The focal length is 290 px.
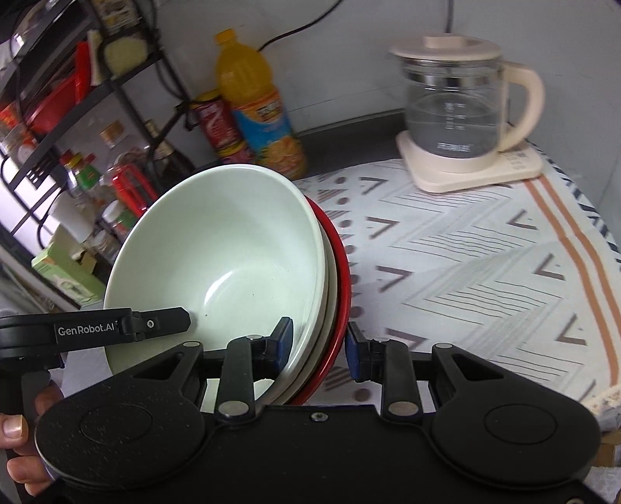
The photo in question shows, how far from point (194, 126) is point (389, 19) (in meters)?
0.361

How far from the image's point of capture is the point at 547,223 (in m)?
0.291

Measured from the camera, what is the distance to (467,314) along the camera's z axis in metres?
0.266

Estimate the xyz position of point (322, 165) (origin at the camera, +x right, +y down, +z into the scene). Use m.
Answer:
(0.005, -0.152, 0.472)

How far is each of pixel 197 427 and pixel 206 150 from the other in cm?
52.1

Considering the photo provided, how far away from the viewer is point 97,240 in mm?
413

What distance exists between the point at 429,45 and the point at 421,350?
352 mm

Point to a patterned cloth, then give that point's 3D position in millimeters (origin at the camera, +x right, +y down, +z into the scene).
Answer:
[466, 252], at (171, -4, 307)

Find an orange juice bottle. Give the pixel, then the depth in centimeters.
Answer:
(256, 105), 36.2 centimeters

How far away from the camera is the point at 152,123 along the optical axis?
36.7cm

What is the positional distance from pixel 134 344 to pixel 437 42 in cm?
42.5

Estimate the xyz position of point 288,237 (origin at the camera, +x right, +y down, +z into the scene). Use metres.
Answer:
(-0.018, -0.011, 0.169)

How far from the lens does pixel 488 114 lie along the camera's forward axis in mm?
279

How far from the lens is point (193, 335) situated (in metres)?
0.188

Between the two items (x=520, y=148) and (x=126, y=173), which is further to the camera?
(x=520, y=148)

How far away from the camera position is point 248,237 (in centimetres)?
18.9

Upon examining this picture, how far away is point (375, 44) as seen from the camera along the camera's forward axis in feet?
1.201

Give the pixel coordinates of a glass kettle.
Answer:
(458, 113)

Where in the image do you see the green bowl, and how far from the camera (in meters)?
(229, 256), 0.197 meters

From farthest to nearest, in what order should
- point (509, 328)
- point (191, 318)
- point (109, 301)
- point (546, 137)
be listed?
1. point (546, 137)
2. point (509, 328)
3. point (191, 318)
4. point (109, 301)

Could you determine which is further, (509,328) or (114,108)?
(114,108)
